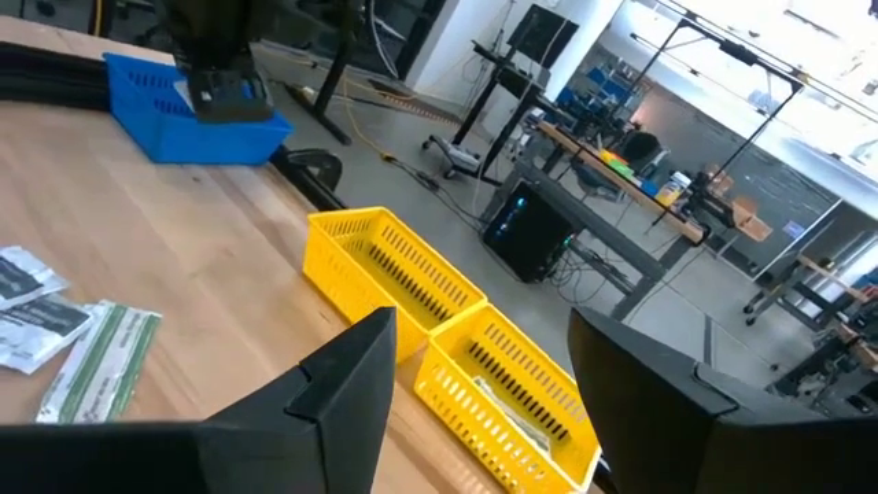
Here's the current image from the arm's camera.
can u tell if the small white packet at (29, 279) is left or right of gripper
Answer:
left
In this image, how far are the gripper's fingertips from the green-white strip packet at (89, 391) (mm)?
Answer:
around 247 mm
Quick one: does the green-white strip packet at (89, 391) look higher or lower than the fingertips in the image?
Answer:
lower
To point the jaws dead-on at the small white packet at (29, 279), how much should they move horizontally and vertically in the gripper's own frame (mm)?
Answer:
left 266 mm, then down 57 mm
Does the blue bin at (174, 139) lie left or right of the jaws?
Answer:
left
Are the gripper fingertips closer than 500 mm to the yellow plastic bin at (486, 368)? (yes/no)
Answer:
yes
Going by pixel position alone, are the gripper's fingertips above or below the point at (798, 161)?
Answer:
below
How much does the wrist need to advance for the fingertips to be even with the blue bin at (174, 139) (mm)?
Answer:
around 331 mm
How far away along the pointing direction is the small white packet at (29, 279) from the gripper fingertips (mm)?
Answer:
around 148 mm
